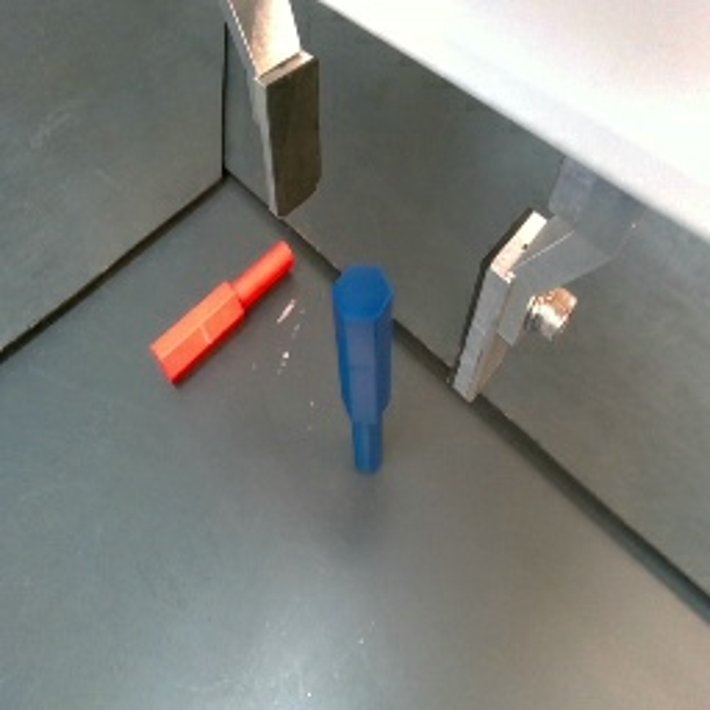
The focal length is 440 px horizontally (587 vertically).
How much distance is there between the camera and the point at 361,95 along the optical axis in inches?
11.10

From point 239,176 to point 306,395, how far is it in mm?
167

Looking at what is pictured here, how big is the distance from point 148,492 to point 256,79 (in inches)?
6.95

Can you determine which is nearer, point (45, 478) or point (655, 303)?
point (655, 303)

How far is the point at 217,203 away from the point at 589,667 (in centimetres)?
32.7

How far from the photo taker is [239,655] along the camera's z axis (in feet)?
0.650

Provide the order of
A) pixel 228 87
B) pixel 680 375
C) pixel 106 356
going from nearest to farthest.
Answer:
pixel 680 375
pixel 106 356
pixel 228 87

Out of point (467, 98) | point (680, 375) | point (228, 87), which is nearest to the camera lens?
point (680, 375)

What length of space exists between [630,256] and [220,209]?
0.279 metres

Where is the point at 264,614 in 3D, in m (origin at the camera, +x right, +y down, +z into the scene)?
(-0.039, 0.091, 0.206)

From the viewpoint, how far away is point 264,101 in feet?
0.463

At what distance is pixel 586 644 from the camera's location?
0.631 feet

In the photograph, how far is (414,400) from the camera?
0.255 m

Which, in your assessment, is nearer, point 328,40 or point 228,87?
point 328,40

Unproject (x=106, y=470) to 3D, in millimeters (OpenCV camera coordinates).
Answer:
(-136, 48, 245)

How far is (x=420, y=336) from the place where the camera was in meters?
0.263

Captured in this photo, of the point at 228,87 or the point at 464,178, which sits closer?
the point at 464,178

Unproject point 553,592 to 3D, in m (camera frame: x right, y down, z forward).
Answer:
(0.097, 0.083, 0.203)

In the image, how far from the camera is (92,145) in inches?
12.04

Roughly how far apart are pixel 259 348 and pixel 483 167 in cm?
15.7

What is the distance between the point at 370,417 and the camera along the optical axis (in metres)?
0.195

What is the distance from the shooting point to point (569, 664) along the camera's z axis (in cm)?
18.9

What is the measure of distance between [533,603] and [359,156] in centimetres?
21.8
